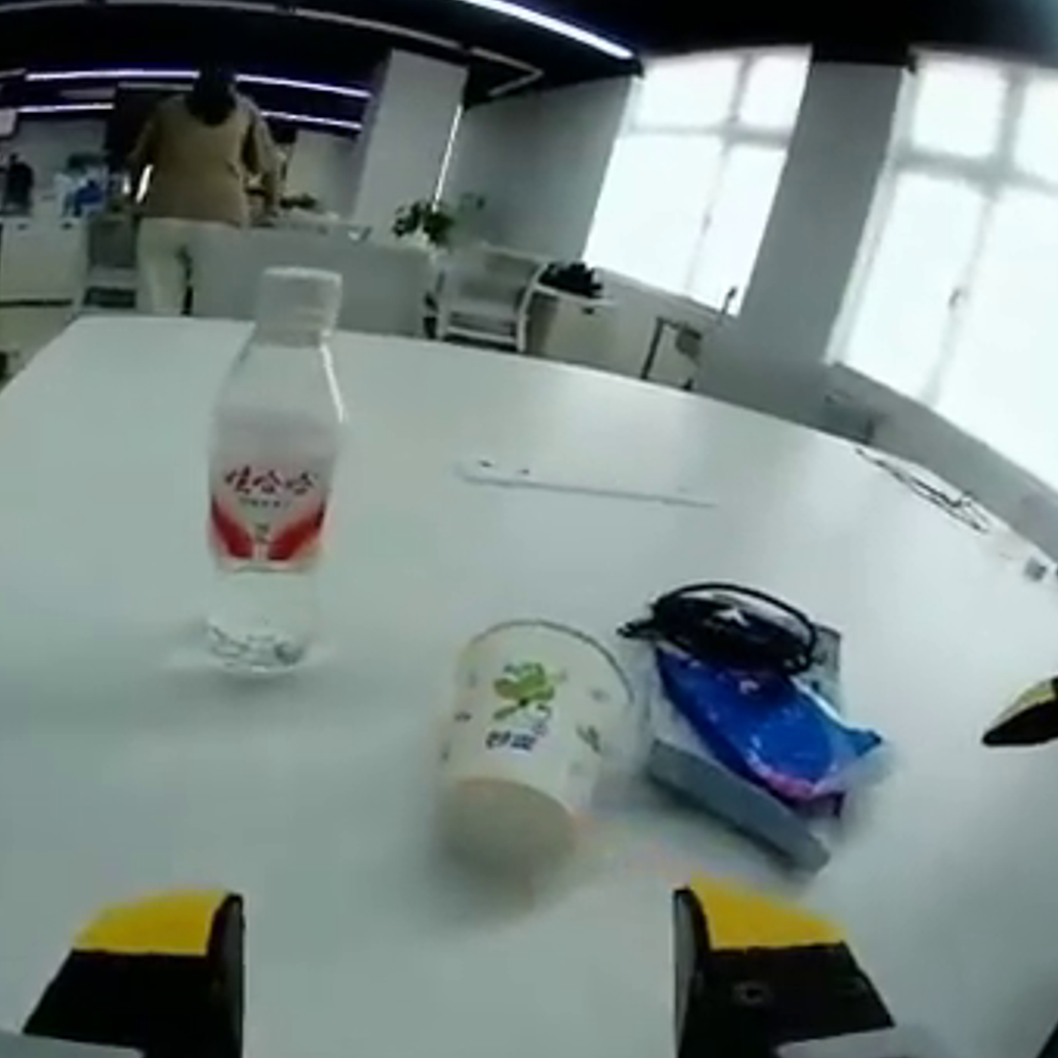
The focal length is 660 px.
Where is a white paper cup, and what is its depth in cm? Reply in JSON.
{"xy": [543, 695], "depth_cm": 23.3}
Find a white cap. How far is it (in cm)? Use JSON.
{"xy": [300, 297], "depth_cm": 21.0}
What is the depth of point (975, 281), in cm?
180.4
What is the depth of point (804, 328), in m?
2.625
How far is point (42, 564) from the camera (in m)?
0.316
